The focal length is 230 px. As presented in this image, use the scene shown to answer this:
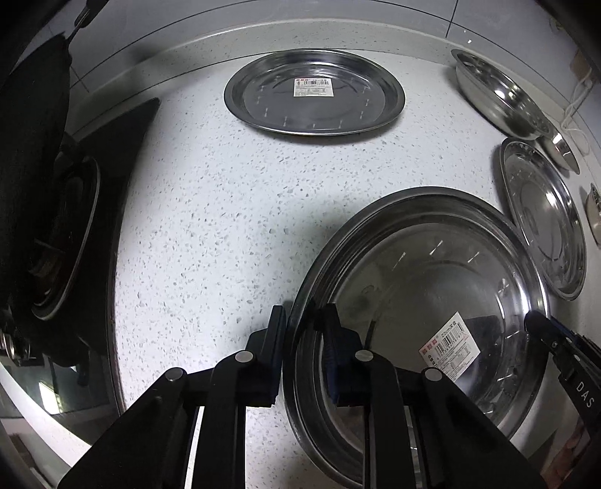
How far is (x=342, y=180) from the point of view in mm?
181

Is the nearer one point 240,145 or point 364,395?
point 364,395

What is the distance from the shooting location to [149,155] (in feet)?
0.655

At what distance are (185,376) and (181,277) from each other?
0.361 ft

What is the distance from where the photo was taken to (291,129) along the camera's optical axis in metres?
0.180

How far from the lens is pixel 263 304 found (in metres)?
0.154

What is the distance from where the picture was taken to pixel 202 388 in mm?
66

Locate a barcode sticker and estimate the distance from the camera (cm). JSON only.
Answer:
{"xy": [450, 348], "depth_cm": 13.1}

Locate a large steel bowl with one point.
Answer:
[500, 94]

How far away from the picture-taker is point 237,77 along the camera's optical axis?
20.2 centimetres

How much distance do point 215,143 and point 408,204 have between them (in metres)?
0.183

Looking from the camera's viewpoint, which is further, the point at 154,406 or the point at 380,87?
the point at 380,87

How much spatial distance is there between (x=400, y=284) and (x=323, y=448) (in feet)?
0.363

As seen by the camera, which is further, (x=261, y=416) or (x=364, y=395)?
(x=261, y=416)

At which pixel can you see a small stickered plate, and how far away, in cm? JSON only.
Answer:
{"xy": [314, 90], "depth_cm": 21.6}

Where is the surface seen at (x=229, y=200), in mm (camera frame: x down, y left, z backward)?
(-43, 59, -180)

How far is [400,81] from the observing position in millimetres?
228

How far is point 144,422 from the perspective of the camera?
44 mm

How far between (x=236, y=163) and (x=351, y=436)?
0.727 ft

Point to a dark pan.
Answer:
(26, 150)

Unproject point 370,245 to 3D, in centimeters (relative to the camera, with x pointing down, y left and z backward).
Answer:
(-0.5, -4.2, -13.7)

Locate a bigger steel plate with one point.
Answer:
[545,218]
